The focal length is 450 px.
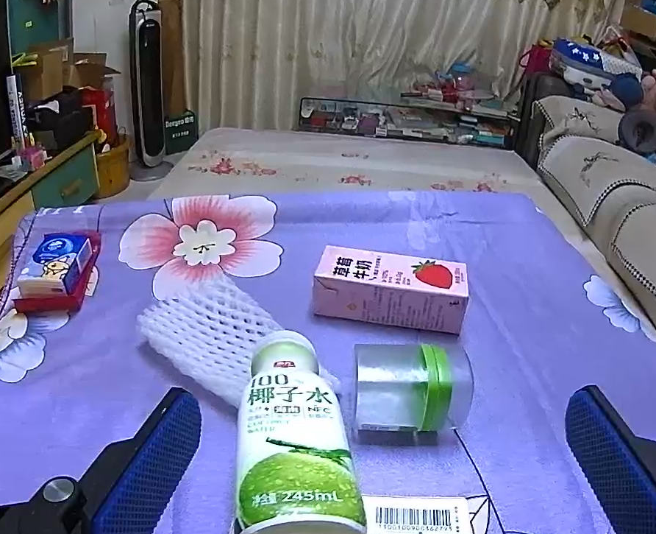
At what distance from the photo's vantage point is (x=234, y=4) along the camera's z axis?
2425 mm

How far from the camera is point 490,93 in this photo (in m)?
2.59

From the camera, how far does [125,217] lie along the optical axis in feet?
1.49

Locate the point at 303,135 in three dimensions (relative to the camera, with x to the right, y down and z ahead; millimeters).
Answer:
(-147, -734, 2476)

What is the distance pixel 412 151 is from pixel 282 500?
2.32 meters

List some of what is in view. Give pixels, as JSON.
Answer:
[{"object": "coconut water bottle", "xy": [301, 448]}]

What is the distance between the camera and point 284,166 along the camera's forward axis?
6.783 feet

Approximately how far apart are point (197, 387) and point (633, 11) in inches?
115.96

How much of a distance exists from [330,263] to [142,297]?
170mm

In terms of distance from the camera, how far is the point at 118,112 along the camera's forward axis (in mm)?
2248

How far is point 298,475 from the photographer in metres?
0.16

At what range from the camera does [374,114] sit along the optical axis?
2554 millimetres

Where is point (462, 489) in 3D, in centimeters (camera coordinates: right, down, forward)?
(7.9, 13.4, 24.1)

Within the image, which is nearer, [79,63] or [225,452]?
[225,452]

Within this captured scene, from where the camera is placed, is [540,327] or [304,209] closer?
[540,327]

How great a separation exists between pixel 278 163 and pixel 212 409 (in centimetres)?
191.4

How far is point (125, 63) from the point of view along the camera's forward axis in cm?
215.1

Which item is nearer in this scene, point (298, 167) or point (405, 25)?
point (298, 167)
